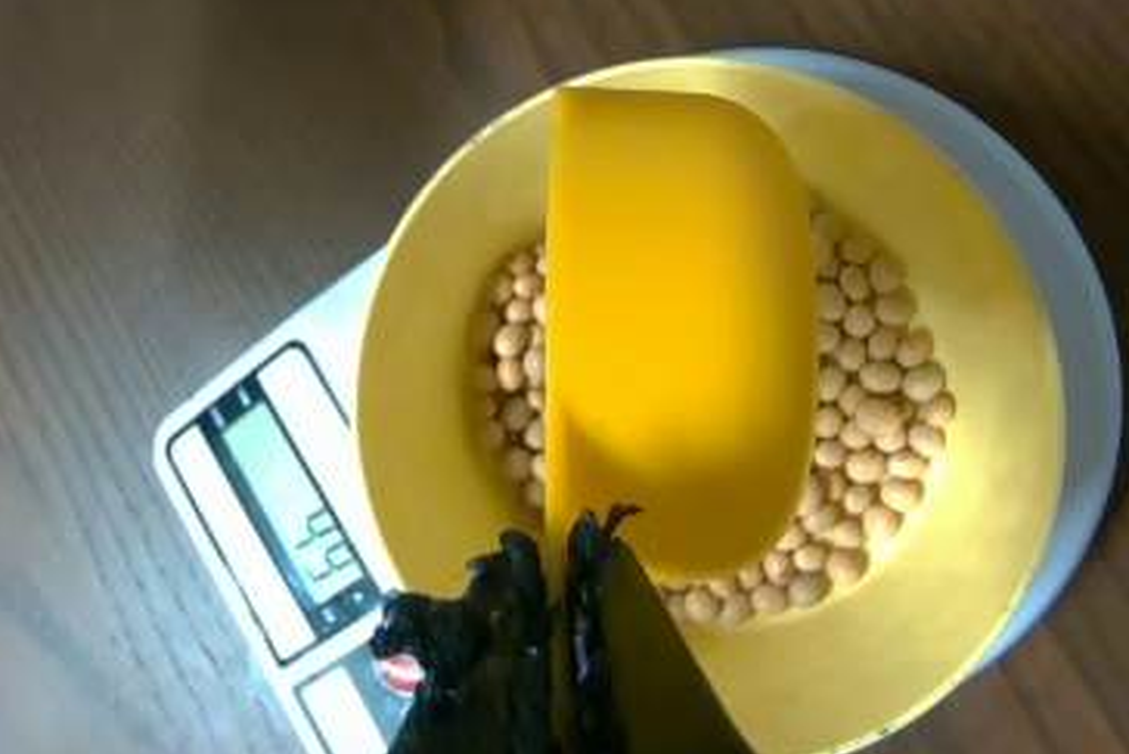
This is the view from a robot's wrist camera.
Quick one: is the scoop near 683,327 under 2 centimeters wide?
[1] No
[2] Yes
1
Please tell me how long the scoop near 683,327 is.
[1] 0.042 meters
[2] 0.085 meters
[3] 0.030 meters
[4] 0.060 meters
4
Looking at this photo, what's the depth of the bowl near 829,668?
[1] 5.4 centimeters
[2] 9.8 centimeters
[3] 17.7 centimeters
3
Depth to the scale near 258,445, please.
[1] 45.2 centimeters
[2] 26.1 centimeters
2
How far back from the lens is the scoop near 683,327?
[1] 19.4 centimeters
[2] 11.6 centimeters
2
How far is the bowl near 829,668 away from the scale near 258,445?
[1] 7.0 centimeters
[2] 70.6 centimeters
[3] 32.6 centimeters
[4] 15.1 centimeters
4
